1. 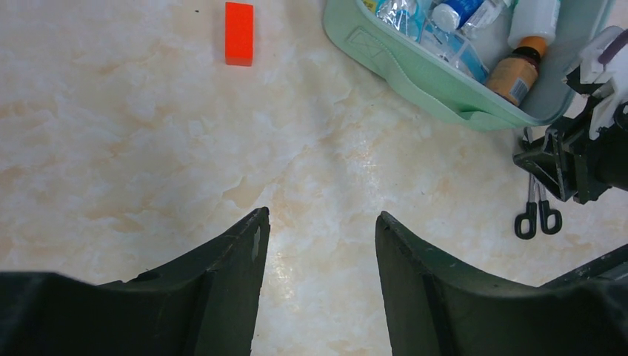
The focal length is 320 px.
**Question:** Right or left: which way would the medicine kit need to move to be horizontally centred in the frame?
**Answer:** left

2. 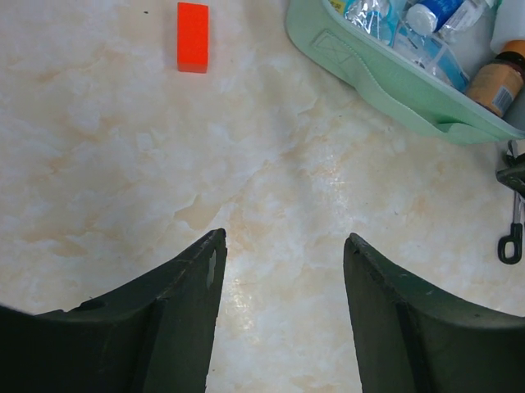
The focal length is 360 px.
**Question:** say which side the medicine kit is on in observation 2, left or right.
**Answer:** right

